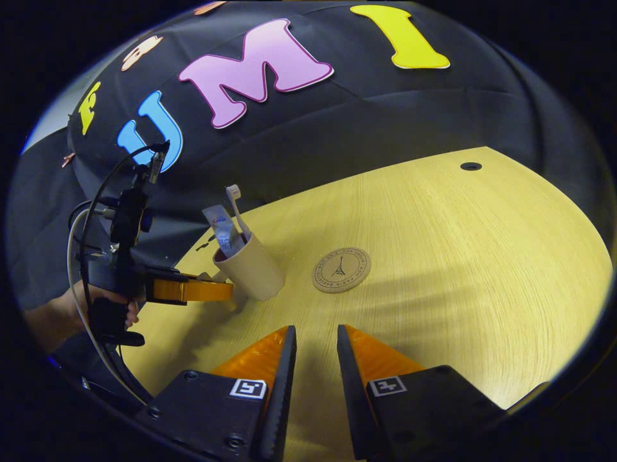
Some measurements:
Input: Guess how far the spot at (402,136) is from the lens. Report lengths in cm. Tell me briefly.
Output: That's 45.0 centimetres.
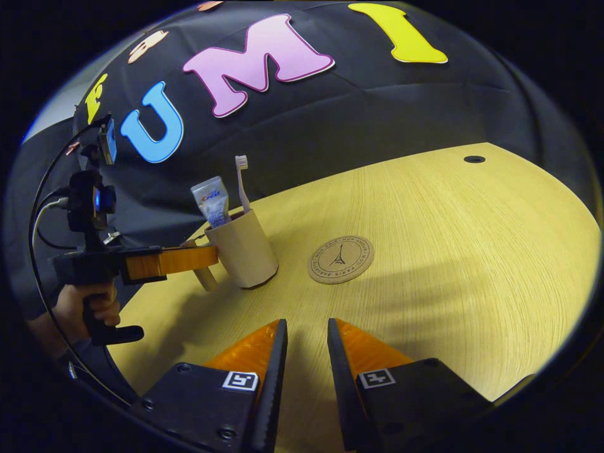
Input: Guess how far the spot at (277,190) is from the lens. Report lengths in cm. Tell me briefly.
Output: That's 63.5 centimetres.
